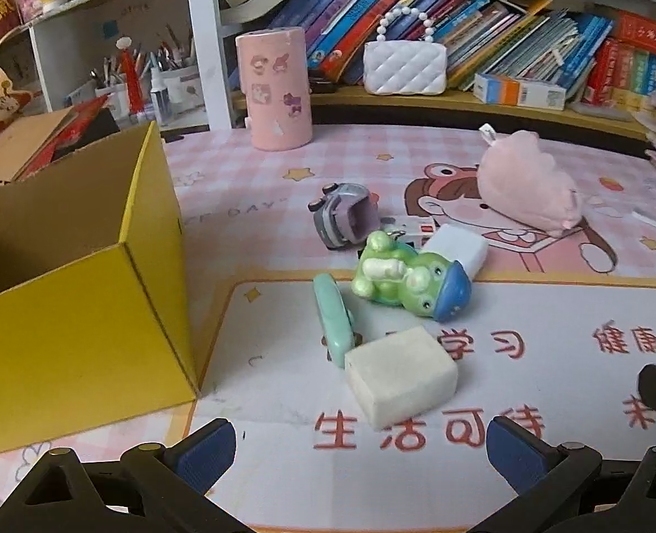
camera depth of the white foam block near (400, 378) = 213 millimeters
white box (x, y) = (459, 247)
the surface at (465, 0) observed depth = 536 millimeters
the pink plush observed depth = 342 millimeters
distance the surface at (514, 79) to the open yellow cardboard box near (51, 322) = 674 millimeters
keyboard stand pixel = no keyboard stand in this image
